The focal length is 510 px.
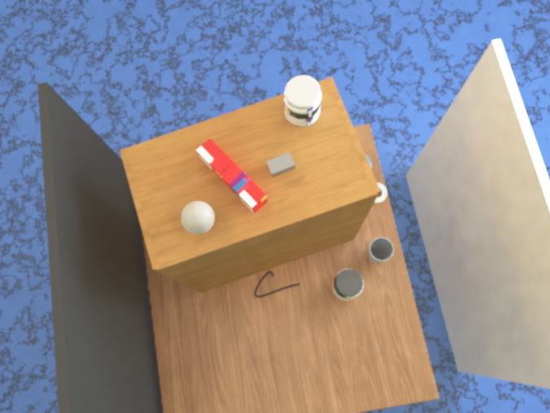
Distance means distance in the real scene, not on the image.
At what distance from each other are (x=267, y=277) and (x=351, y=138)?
57.2cm

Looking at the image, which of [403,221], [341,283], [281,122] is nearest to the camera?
[281,122]

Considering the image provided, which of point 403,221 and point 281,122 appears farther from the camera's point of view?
point 403,221

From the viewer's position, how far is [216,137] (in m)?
1.08

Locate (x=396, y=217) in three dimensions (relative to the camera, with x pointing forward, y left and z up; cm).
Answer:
(222.5, -52.3, -4.8)

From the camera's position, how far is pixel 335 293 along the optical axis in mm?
1445

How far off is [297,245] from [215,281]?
0.26 m

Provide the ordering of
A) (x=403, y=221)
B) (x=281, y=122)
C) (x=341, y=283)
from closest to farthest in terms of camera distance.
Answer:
(x=281, y=122), (x=341, y=283), (x=403, y=221)

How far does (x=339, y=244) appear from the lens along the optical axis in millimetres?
1499

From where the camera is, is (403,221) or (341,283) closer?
(341,283)

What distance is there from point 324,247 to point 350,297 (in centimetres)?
16.2

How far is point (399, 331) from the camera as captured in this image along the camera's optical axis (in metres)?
1.43

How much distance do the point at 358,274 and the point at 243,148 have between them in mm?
514

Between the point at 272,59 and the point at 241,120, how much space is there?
1454 millimetres

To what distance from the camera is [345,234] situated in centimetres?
137.5

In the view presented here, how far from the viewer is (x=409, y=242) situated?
7.200 feet

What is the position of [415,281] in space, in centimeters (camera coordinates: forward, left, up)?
(215.3, -58.4, -31.2)

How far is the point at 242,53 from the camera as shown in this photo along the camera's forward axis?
246.4cm

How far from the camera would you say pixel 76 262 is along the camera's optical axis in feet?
3.43

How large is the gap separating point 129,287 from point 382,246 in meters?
0.71

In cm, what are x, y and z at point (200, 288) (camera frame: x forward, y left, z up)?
(141.8, 20.7, -23.0)

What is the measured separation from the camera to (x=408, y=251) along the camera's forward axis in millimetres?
2185

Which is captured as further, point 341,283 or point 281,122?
point 341,283
